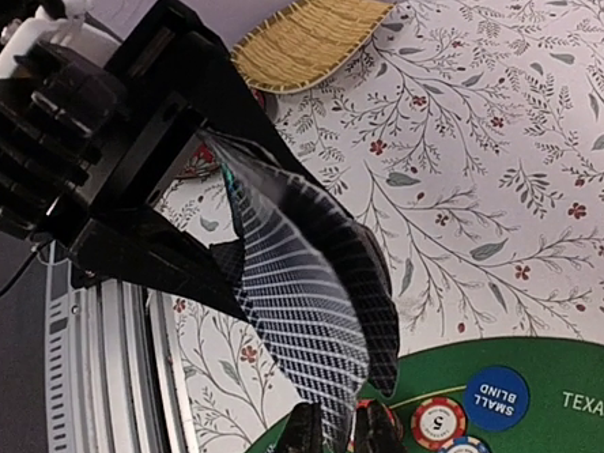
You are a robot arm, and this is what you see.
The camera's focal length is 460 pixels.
find the forward offset of the blue button near (497, 392) from the fingertips along the tool axis
=> 14.3 centimeters in the pointing direction.
Lateral offset direction of the blue button near (497, 392) relative to the TCP: left or right?
=> right
